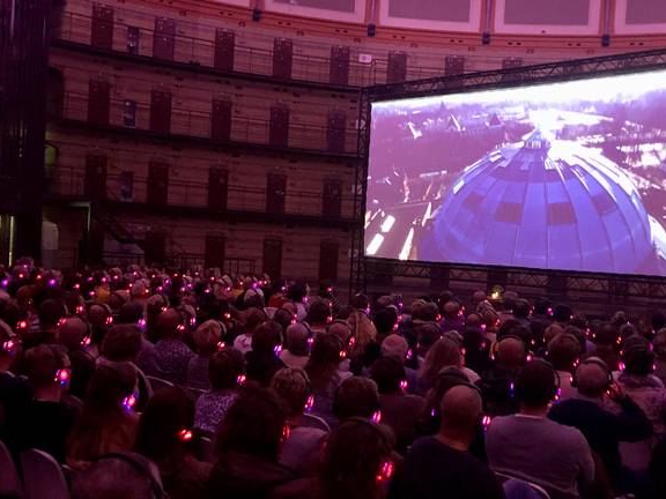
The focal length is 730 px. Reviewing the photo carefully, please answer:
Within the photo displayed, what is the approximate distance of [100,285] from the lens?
1401 centimetres

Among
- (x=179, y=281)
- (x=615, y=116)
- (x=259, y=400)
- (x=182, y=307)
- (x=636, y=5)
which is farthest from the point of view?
(x=636, y=5)

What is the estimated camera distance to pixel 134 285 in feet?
40.6

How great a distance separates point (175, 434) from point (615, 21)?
105ft

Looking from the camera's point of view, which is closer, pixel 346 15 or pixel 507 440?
pixel 507 440

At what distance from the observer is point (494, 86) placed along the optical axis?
71.8 feet

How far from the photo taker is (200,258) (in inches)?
1261

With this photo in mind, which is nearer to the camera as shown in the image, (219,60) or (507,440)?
(507,440)

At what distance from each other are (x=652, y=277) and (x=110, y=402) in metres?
17.1

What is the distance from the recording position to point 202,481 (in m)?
3.29

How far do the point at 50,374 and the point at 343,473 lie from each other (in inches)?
102

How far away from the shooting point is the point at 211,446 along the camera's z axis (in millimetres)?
4537

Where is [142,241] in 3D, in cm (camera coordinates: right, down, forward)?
(-791, -31, 3041)

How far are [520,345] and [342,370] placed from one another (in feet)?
5.29

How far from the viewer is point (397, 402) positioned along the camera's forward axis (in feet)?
17.5

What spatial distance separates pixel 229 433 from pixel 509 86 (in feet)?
65.4

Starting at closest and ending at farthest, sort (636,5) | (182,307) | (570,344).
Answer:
(570,344) → (182,307) → (636,5)

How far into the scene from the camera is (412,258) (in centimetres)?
2415

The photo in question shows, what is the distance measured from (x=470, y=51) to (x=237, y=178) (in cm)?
1204

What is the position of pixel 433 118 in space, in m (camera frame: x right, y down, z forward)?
(3.27, -4.29, 23.83)

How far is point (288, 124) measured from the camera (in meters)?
33.4

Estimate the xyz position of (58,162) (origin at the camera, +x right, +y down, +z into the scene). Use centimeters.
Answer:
(-1112, -353, 2962)

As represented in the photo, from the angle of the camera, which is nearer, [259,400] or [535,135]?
[259,400]
